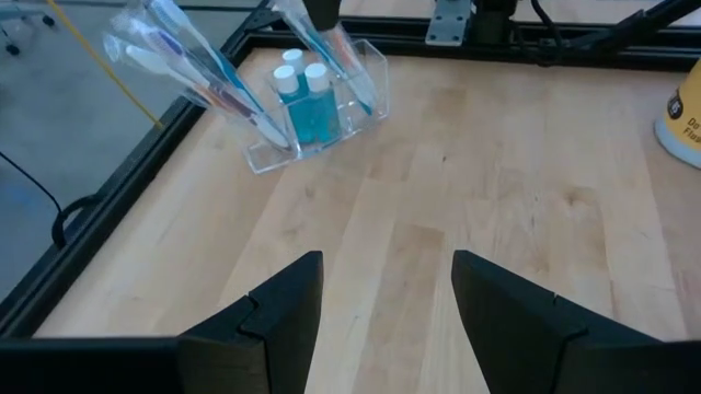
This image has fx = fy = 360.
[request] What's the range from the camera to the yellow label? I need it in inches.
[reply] The yellow label sits about 13.4 inches away.
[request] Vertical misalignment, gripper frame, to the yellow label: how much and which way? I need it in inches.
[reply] Around 0.6 inches up, I think.
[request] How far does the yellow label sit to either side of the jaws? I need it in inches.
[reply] Looks like 12.1 inches right.
